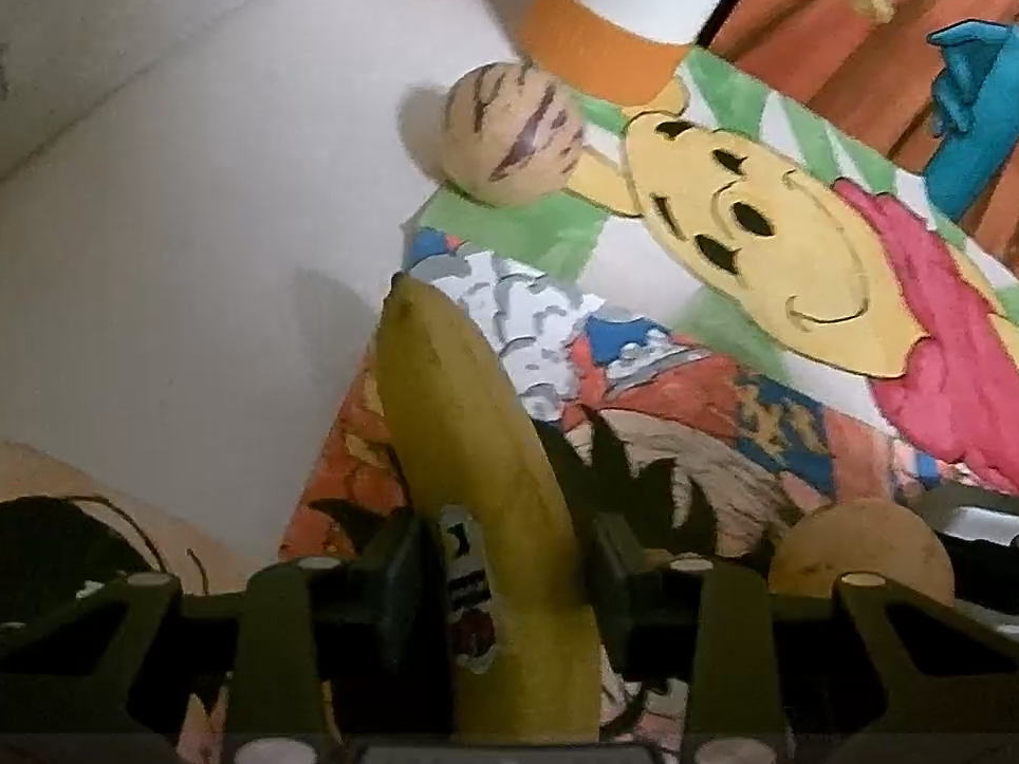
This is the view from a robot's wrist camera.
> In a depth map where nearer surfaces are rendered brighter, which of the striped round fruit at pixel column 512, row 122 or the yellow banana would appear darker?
The striped round fruit.
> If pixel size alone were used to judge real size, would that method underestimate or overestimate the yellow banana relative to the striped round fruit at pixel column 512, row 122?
Overestimate.
